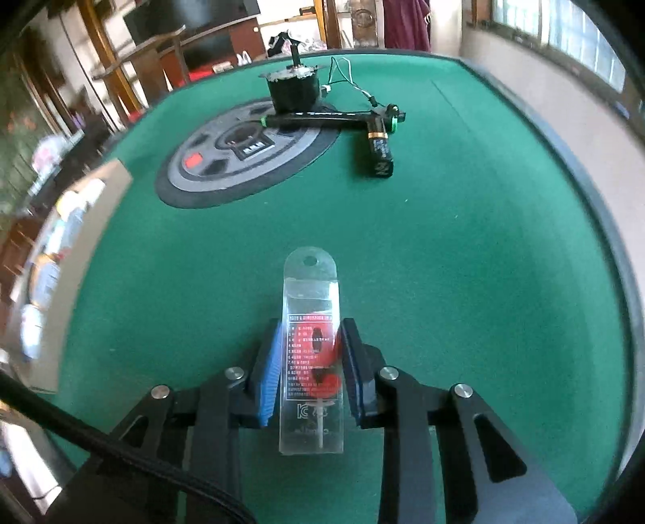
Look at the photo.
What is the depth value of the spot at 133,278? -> 18.8 centimetres
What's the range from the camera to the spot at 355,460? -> 10.1 centimetres
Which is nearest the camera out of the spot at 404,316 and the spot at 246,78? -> the spot at 404,316
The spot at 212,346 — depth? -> 14.7 centimetres
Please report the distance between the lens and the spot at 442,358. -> 12.0 centimetres
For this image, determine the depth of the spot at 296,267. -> 12.6 centimetres
